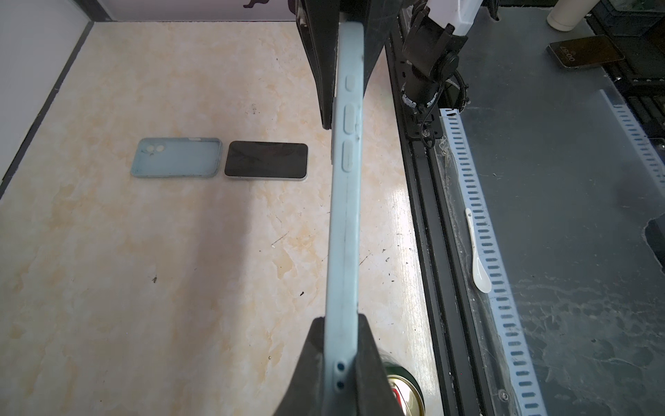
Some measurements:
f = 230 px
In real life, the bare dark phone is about 0.146 metres long.
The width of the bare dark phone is 0.068 metres.
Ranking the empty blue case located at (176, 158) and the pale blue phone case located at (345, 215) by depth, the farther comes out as the empty blue case.
